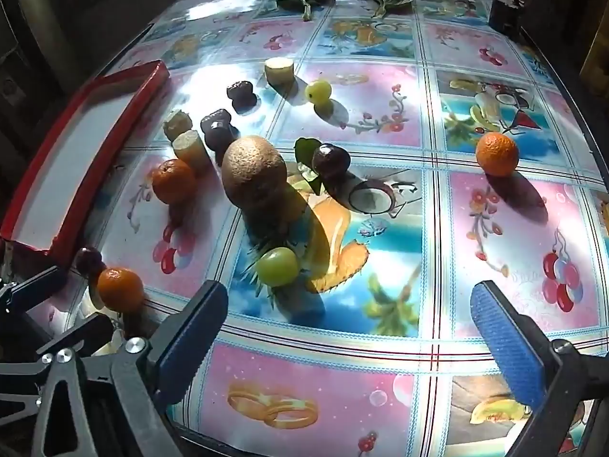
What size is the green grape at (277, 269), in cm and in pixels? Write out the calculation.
Physical size ≈ 2.2 cm
Opposite edges: (269, 251), (285, 284)
Apparent size = √((285 − 269)² + (284 − 251)²) = 37 px
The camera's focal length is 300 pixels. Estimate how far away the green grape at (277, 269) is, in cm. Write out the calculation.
Depth = focal length × physical size / apparent size = 300 × 2.2 / 37 = 17.8 cm
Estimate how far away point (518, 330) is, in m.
0.071
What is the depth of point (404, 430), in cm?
12.4
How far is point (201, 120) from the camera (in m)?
0.249
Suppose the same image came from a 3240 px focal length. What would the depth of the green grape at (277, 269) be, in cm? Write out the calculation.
Depth = focal length × physical size / apparent size = 3240 × 2.2 / 37 = 192.6 cm
